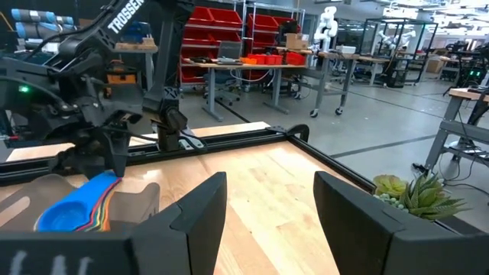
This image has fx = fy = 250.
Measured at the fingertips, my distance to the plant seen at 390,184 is 41cm.
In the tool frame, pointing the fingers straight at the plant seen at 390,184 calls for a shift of 24cm to the right and 17cm down.
